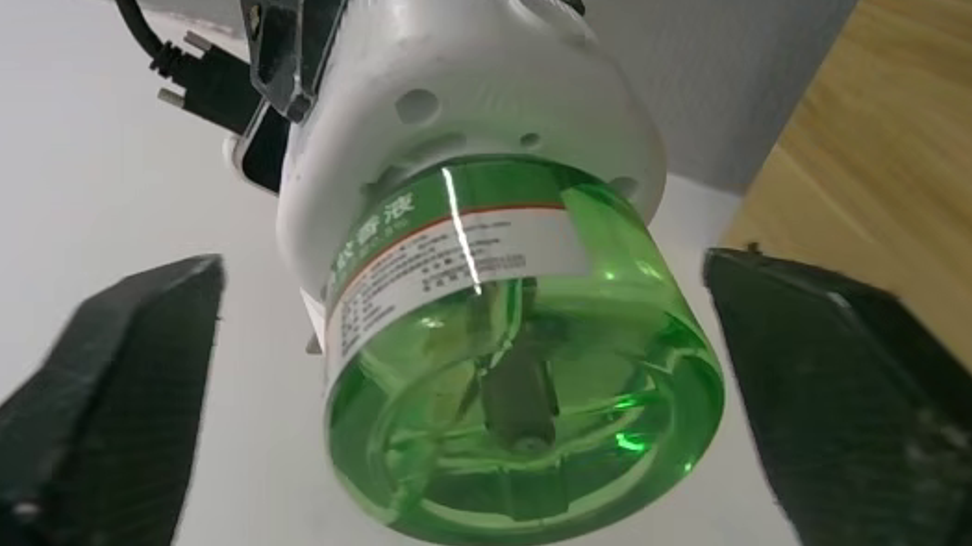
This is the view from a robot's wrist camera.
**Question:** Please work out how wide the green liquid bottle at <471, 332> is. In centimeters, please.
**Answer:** Roughly 4.7 centimeters.

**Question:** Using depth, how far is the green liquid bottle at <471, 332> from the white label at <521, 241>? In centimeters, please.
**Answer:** Roughly 1.2 centimeters.

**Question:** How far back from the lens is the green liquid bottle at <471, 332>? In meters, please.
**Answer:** Roughly 0.083 meters.

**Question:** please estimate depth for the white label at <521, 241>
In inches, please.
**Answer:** Roughly 3.4 inches.

